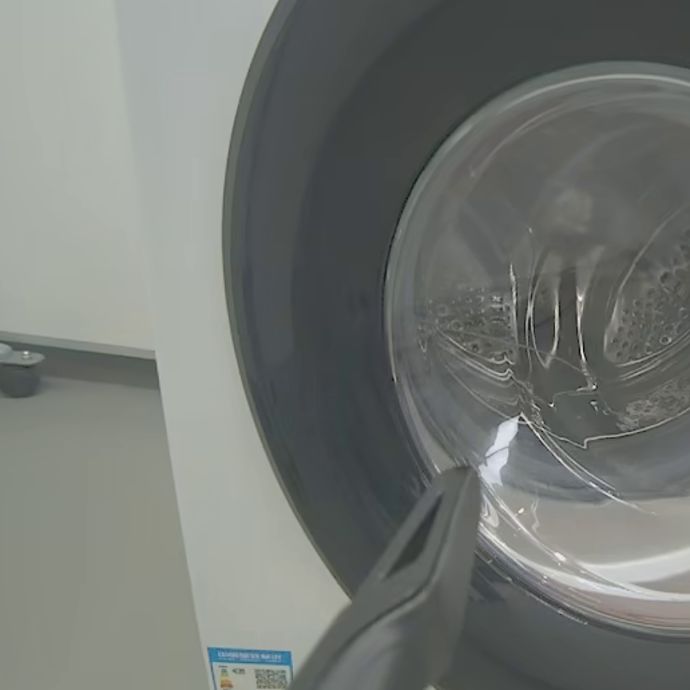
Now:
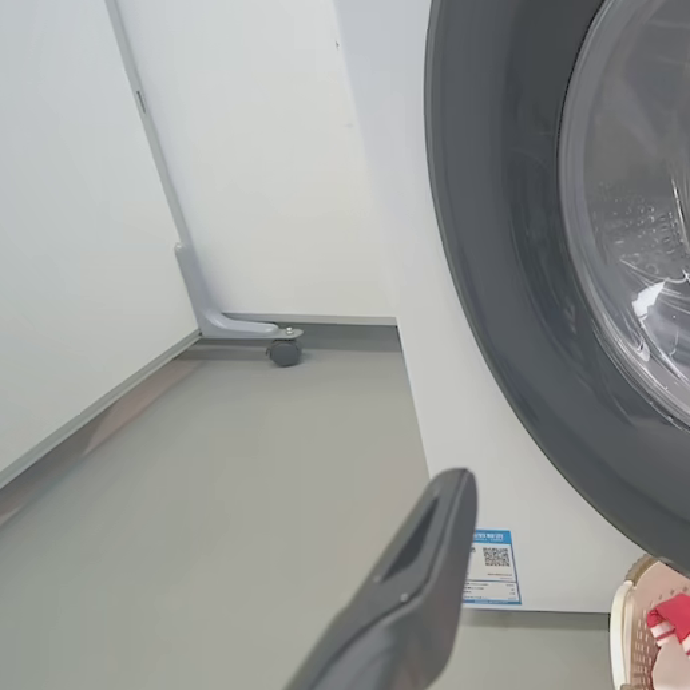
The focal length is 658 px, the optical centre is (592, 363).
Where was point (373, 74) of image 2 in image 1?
[166, 134]
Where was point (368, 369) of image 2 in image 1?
[119, 408]
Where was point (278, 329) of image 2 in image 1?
[11, 352]
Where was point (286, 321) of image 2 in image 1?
[23, 342]
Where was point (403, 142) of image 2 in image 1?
[197, 217]
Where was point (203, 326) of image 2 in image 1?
out of view
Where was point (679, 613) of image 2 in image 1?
out of view
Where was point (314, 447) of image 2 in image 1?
[45, 510]
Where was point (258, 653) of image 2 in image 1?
out of view
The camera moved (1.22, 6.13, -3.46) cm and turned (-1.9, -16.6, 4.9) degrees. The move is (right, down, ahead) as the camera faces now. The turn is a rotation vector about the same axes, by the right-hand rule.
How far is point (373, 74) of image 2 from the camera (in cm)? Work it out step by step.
Match in image 1: (166, 134)
Lens distortion: too large to triangulate
Estimated depth ≈ 36.3 cm
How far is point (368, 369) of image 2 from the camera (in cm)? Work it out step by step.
Match in image 1: (119, 408)
Lens distortion: too large to triangulate
Estimated depth ≈ 101.3 cm
